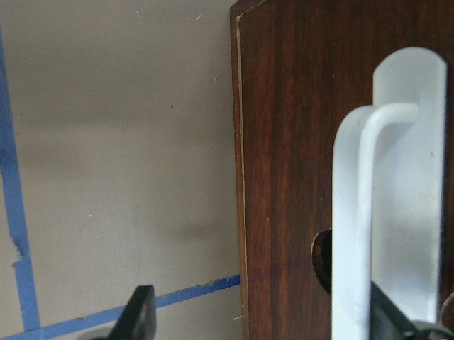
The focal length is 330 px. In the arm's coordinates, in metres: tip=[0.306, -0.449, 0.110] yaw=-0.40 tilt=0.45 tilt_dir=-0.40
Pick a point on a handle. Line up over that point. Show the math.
Handle: at (369, 212)
Going straight down, the gripper lands at: (181, 232)
Error right in the image ~ 0.019 m
Error up in the image ~ 0.047 m
Image right, in the arm's axes = (cos(yaw), sin(yaw)) = (cos(-0.40), sin(-0.40)) = (0.921, -0.389)
Image up, in the arm's axes = (-sin(yaw), cos(yaw)) = (0.389, 0.921)
Move = error right * image right + error up * image up = 0.019 * (0.921, -0.389) + 0.047 * (0.389, 0.921) = (0.036, 0.036) m
Target = tip + move = (0.306, -0.449) + (0.036, 0.036) = (0.342, -0.413) m
Distance to move = sqrt(0.036**2 + 0.036**2) = 0.051 m
Already lined up (within 0.02 m)? 0.051 >= 0.02, so no
